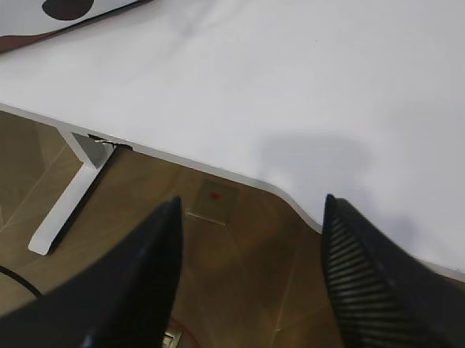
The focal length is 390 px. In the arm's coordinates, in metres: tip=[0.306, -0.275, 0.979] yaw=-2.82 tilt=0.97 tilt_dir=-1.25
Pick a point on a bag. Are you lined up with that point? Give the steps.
Bag: at (43, 1)
Spot straight below the gripper: (249, 314)
Offset right in the picture: about -0.221 m
Offset up in the picture: about 0.319 m
Picture right, in the arm's axes = (cos(yaw), sin(yaw)) = (cos(-2.82), sin(-2.82)) = (-0.949, -0.316)
Picture up, in the arm's axes = (-sin(yaw), cos(yaw)) = (0.316, -0.949)
Move = offset right * picture right + offset up * picture up = -0.221 * (-0.949, -0.316) + 0.319 * (0.316, -0.949) = (0.311, -0.233) m
Target = tip + move = (0.306, -0.275) + (0.311, -0.233) = (0.617, -0.508) m
Distance to move = sqrt(0.311^2 + (-0.233)^2) = 0.389 m
Lined up (within 0.02 m)? 0.389 >= 0.02, so no
